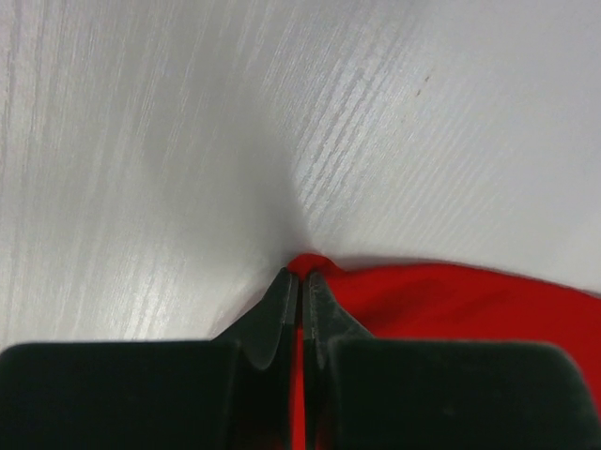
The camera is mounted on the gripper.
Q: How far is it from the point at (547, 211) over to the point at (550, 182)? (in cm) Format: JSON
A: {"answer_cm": 1.4}
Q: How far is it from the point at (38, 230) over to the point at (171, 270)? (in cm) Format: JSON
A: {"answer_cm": 4.1}
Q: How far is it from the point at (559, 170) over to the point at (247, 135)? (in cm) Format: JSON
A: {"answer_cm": 10.8}
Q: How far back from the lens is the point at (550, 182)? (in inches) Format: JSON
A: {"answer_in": 5.6}
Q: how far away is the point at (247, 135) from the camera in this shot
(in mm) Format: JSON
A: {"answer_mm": 111}
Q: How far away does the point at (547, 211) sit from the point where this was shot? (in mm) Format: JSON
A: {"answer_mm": 150}
